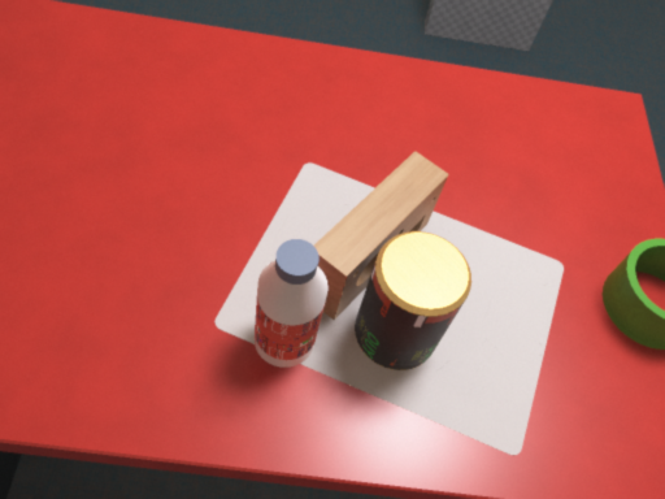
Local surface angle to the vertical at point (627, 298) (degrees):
0°
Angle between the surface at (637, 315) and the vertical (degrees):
0°
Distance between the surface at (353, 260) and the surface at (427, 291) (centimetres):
7.3 cm
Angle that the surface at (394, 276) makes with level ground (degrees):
0°
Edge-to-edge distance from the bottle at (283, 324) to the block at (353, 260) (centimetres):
1.7 cm
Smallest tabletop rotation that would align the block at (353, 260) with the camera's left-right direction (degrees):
50°
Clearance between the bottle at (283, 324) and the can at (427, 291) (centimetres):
3.5 cm
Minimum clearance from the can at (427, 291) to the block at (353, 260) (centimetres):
1.0 cm
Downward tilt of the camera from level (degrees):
56°
